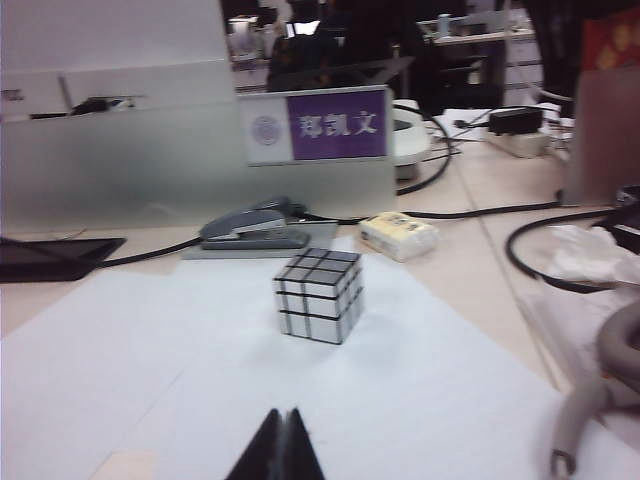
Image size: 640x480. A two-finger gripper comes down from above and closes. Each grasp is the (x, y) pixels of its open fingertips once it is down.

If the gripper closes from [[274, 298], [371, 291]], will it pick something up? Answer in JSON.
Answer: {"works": true}

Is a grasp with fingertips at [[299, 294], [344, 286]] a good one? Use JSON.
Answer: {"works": false, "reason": "too_narrow"}

